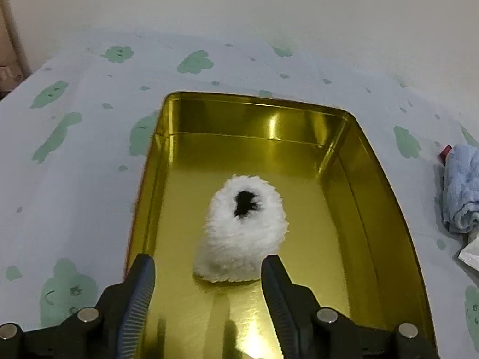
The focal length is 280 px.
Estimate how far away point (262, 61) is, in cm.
34.9
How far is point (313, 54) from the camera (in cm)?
36.7
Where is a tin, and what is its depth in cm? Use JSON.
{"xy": [378, 199], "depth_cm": 17.6}
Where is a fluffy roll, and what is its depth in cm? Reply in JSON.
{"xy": [242, 231], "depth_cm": 13.9}
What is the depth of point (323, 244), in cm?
18.7
